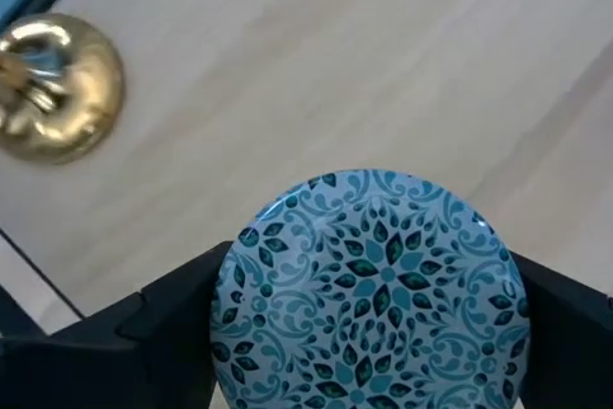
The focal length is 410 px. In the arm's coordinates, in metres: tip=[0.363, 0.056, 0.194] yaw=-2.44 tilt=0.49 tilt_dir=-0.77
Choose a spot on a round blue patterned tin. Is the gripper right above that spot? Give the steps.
Round blue patterned tin: at (369, 290)
Where the gripper would land: (357, 261)
Offset right in the picture ≈ 0.002 m
Offset up in the picture ≈ -0.004 m
Picture right, in the arm's axes = (cos(yaw), sin(yaw)) = (cos(-2.44), sin(-2.44)) = (-0.764, -0.645)
Picture up, in the arm's axes = (-sin(yaw), cos(yaw)) = (0.645, -0.764)
Move = offset right × picture right + offset up × picture up = 0.002 × (-0.764, -0.645) + (-0.004) × (0.645, -0.764) = (-0.004, 0.002) m
Goal = tip + move = (0.363, 0.056) + (-0.004, 0.002) = (0.359, 0.058) m
Length of the move = √((-0.004)² + 0.002²) = 0.004 m
Lined up (within 0.02 m)? 0.004 < 0.02, so yes
